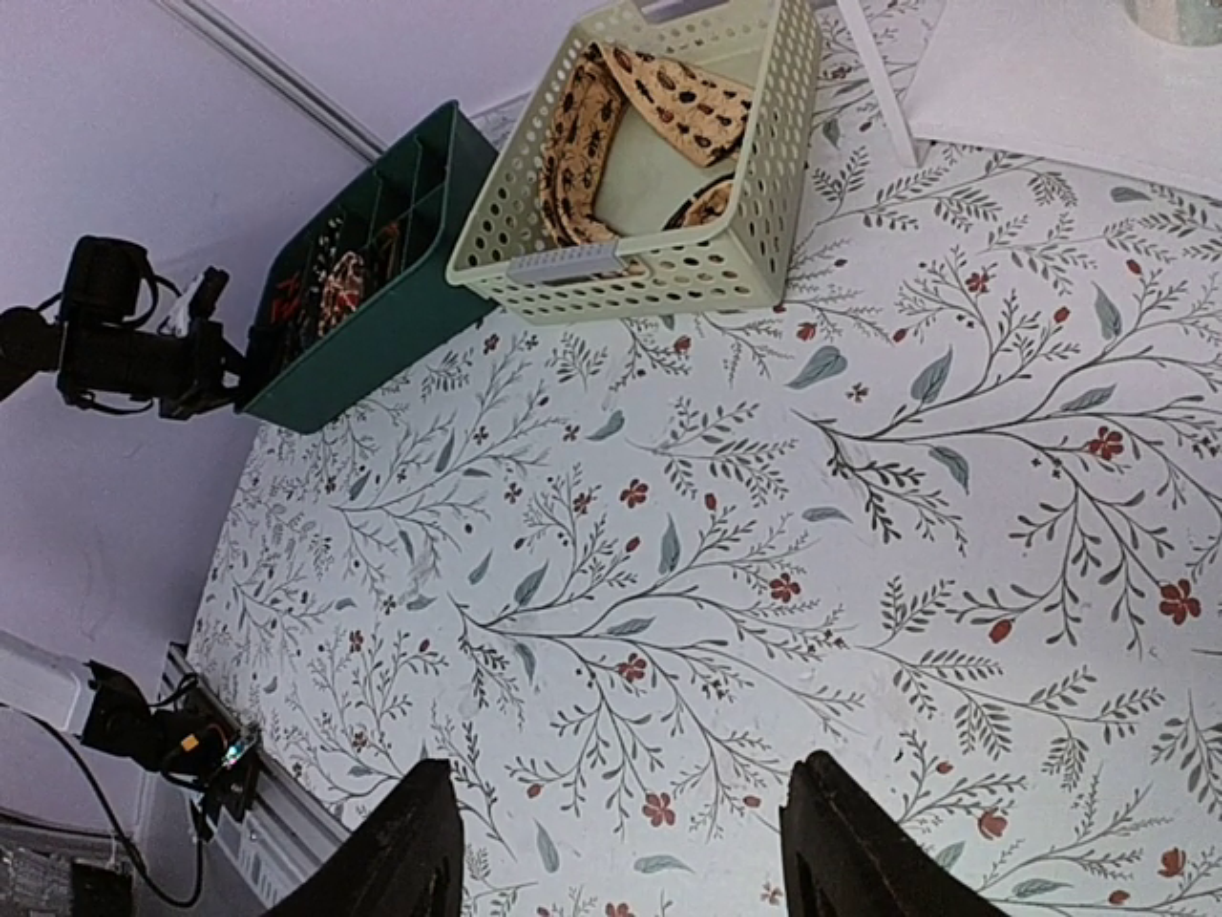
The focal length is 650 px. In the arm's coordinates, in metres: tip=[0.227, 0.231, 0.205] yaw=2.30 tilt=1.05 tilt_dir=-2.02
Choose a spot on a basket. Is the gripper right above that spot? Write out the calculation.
Basket: at (728, 262)
Going straight down, the gripper lands at: (880, 759)
Error right in the image ≈ -0.022 m
Error up in the image ≈ 0.236 m
Image right, in the arm's axes = (cos(yaw), sin(yaw)) = (cos(2.30), sin(2.30)) = (-0.666, 0.746)
Image up, in the arm's axes = (-sin(yaw), cos(yaw)) = (-0.746, -0.666)
Move = error right × image right + error up × image up = -0.022 × (-0.666, 0.746) + 0.236 × (-0.746, -0.666) = (-0.161, -0.174) m
Target = tip + move = (0.227, 0.231) + (-0.161, -0.174) = (0.066, 0.057) m
Length of the move = √((-0.161)² + (-0.174)²) = 0.237 m
Lined up (within 0.02 m)? 0.237 ≥ 0.02, so no
